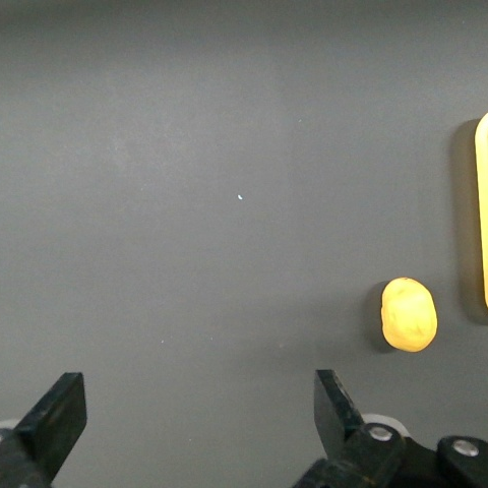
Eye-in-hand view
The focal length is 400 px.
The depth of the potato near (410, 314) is 46.2 centimeters.
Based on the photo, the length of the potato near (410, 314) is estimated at 8.9 centimeters.
